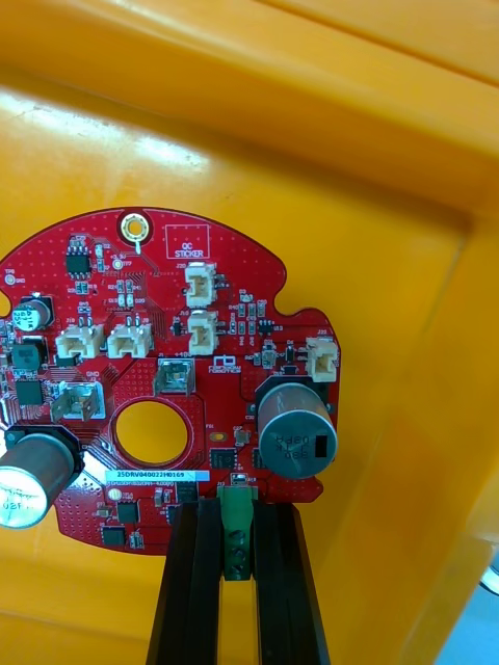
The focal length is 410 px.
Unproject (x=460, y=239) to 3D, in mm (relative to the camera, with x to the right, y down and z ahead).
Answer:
(94, -35, 173)

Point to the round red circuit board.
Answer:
(157, 312)

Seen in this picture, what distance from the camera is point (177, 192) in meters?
0.165

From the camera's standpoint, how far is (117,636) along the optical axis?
0.222 meters

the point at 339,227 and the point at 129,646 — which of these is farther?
the point at 129,646

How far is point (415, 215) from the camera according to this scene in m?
0.170

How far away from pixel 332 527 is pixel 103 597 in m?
0.128

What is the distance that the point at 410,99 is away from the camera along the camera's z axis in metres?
0.100

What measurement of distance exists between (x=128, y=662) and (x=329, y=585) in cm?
11.7

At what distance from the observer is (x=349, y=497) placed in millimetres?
205

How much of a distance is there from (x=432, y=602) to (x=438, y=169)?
0.483 feet

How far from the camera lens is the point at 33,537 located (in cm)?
20.7

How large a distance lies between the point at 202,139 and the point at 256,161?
0.075 ft

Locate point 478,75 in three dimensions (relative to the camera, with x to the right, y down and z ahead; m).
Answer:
(0.059, -0.061, 0.099)

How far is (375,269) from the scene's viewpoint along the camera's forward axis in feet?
0.575

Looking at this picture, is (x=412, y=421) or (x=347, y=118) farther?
(x=412, y=421)

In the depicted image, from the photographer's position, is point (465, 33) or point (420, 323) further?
point (420, 323)

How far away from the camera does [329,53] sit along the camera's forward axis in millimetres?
97
